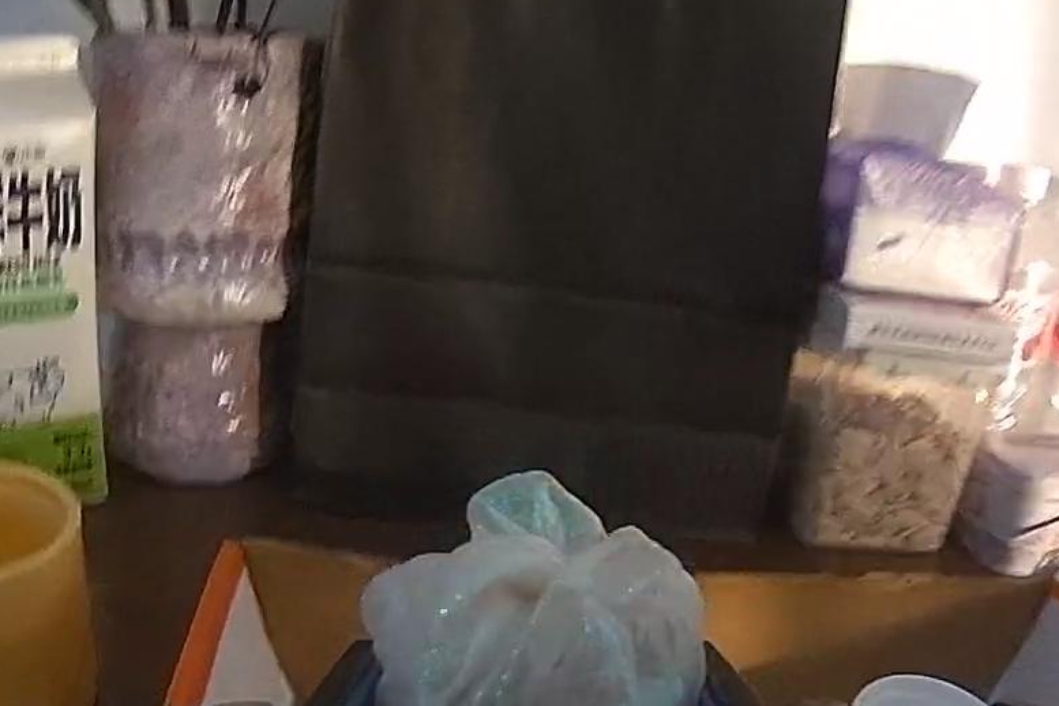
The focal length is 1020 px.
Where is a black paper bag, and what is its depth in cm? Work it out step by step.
Pixel: (570, 216)
Endpoints: (310, 180), (821, 244)
Apparent span = sqrt((821 - 310)**2 + (244 - 180)**2) = 515 px
Physical span ~ 25.5 cm
Depth = focal length * physical span / apparent span = 1020 * 25.5 / 515 = 50.5 cm
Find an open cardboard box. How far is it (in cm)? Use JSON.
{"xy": [883, 608], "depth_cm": 37.3}
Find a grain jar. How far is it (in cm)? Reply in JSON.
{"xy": [878, 449], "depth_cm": 52.8}
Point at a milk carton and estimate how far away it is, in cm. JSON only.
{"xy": [23, 273], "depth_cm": 43.2}
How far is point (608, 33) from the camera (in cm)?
46.9
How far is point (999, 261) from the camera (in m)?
0.486
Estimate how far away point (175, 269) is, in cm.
47.5
